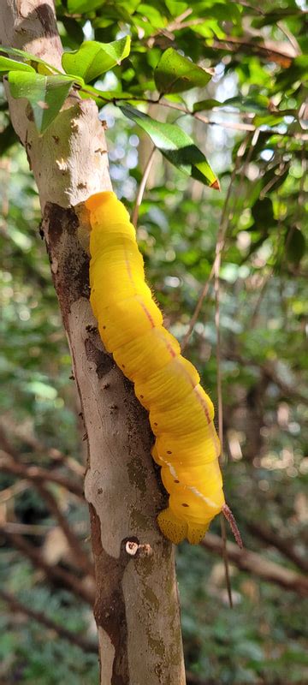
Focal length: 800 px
What's the physical length of the green leaf at x=175, y=146? Reply in plain English.

Roughly 3.6 centimetres.

Report the depth value at the green leaf at x=175, y=146. Reply in plain English.

The depth is 22.9 centimetres.

